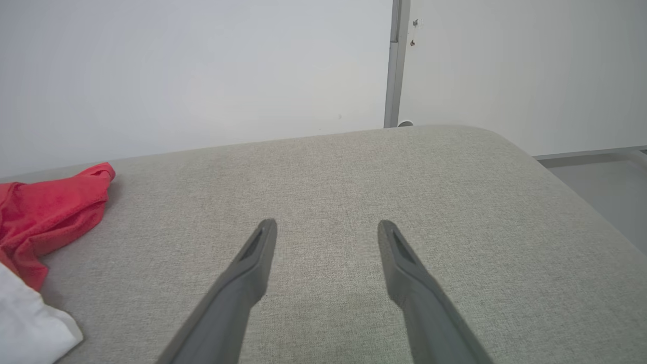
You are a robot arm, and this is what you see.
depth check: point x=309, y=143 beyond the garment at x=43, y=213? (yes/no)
yes
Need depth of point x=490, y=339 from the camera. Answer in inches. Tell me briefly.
The camera is separated from point x=490, y=339 by 6.8 in.
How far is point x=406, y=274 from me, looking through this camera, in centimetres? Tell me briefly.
The depth of point x=406, y=274 is 7.9 cm.
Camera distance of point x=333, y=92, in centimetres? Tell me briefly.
Point x=333, y=92 has a depth from the camera of 55.1 cm.
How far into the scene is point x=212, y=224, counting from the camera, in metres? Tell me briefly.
Point x=212, y=224 sits 0.261 m from the camera.
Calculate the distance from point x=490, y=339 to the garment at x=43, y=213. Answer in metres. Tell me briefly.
A straight line from point x=490, y=339 to the garment at x=43, y=213 would be 0.395 m long.
